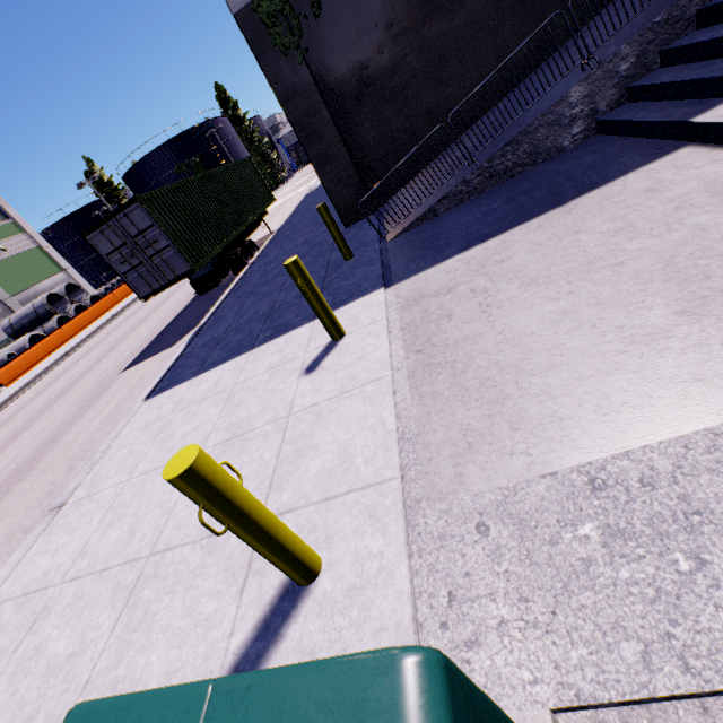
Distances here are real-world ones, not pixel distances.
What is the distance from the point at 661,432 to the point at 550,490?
2.27 ft

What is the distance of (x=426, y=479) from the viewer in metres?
2.54

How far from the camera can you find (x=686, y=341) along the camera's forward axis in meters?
2.38

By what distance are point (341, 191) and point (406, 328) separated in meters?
6.76

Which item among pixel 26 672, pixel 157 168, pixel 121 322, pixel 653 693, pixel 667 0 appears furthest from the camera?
pixel 157 168

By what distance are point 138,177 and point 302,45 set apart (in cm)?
5558

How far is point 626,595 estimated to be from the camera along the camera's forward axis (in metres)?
1.59

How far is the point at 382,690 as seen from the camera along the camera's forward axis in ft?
2.67

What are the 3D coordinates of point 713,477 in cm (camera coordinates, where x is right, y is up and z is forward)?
(171, -56, 176)

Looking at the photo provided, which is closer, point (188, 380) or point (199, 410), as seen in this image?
point (199, 410)

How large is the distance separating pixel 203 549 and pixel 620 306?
3949 mm

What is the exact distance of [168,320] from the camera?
14.3 metres

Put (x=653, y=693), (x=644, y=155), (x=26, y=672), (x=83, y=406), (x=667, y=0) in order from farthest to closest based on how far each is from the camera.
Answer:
1. (x=83, y=406)
2. (x=667, y=0)
3. (x=644, y=155)
4. (x=26, y=672)
5. (x=653, y=693)

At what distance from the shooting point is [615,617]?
1561 mm

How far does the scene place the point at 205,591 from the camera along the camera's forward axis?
2672 millimetres

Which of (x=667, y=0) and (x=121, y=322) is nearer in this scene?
(x=667, y=0)

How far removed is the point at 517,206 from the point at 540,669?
5636 mm

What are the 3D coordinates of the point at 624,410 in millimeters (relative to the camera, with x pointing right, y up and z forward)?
(1618, -303, 2227)

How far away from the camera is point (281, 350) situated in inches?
217

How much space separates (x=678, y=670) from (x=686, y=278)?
2.66 metres

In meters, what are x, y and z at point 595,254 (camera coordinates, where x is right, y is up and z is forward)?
(2.33, 1.06, 3.60)

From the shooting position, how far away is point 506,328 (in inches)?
133

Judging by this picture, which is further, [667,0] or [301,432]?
[667,0]
